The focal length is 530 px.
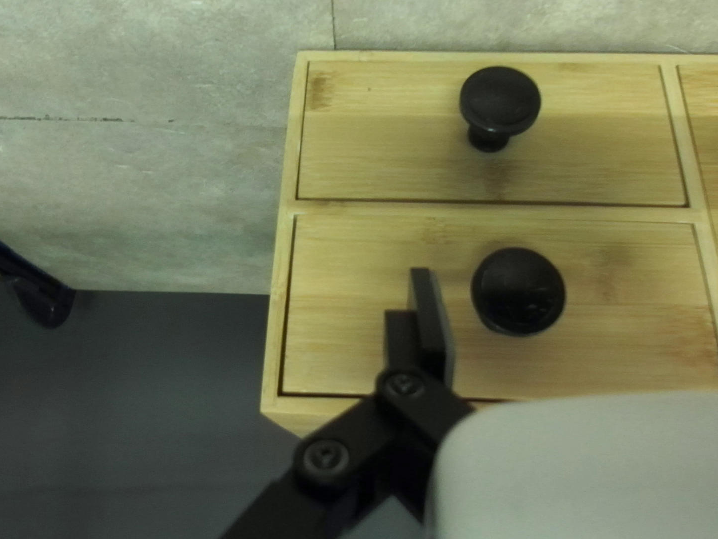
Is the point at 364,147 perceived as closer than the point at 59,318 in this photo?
Yes

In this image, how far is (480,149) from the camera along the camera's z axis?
0.218 m

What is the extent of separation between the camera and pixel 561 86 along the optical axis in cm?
23.1

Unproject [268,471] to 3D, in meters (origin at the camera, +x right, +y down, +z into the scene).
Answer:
(-0.094, 0.211, 0.556)

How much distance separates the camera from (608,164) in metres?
0.215

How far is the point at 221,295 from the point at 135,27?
40.1cm

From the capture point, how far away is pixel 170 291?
61.4 cm

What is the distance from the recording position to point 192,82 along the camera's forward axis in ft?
0.890

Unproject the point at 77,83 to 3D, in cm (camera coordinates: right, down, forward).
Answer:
(-14.5, -9.6, 27.4)

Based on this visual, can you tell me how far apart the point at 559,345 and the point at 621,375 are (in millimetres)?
22

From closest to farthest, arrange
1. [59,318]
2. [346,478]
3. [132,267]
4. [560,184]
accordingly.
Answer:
1. [346,478]
2. [560,184]
3. [132,267]
4. [59,318]

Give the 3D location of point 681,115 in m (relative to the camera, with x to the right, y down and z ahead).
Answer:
(0.135, -0.064, 0.224)

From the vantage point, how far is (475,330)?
0.622 ft

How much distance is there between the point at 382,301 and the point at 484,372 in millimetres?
43

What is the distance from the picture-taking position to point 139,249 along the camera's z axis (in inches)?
18.92

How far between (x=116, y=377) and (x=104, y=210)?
0.250 meters

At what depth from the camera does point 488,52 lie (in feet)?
0.804

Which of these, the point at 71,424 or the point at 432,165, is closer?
the point at 432,165

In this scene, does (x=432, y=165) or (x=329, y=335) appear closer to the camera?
(x=329, y=335)

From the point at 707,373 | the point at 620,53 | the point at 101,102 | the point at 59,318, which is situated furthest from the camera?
the point at 59,318

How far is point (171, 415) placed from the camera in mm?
573

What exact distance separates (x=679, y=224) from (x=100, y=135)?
30.4 centimetres

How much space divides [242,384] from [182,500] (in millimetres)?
129
